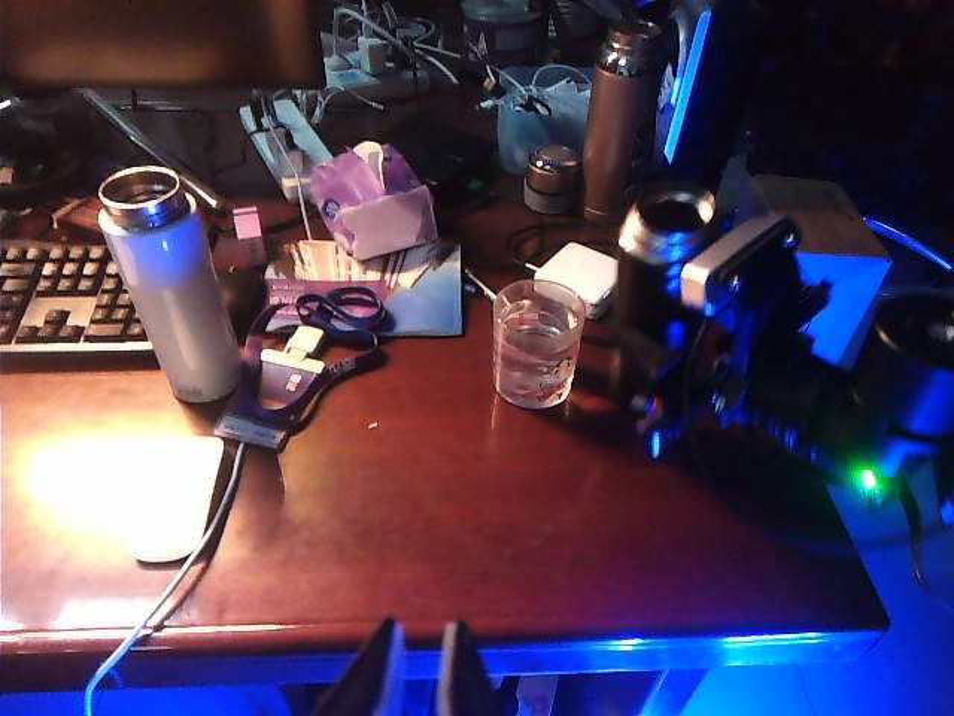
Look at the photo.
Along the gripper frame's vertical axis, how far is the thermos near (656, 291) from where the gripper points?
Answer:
8.9 centimetres down
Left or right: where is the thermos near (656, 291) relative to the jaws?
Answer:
right
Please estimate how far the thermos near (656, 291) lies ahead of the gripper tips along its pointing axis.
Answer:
around 32.8 centimetres
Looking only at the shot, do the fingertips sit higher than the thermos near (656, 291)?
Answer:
no
